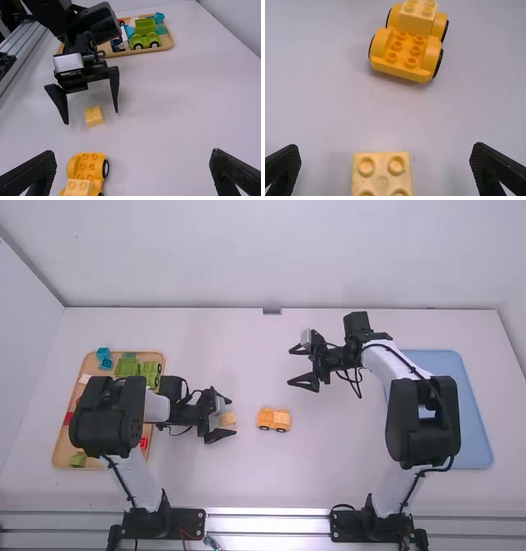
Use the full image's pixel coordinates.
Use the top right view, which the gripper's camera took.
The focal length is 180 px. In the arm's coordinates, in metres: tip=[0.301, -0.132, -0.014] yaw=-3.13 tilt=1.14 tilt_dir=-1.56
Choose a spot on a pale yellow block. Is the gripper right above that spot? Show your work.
Pale yellow block: at (413, 22)
Spot straight below the gripper: (386, 159)
Error right in the image ≈ 0.026 m
Error up in the image ≈ 0.121 m
Image right, in the arm's axes = (cos(yaw), sin(yaw)) = (cos(-3.13), sin(-3.13)) = (-1.000, -0.012)
Image up, in the arm's axes = (-sin(yaw), cos(yaw)) = (0.012, -1.000)
Move = error right · image right + error up · image up = 0.026 · (-1.000, -0.012) + 0.121 · (0.012, -1.000) = (-0.025, -0.121) m
Target = tip + move = (0.301, -0.132) + (-0.025, -0.121) = (0.276, -0.253) m
Distance to move = √((-0.025)² + (-0.121)²) = 0.124 m
Lined up (within 0.02 m)? 0.124 ≥ 0.02, so no
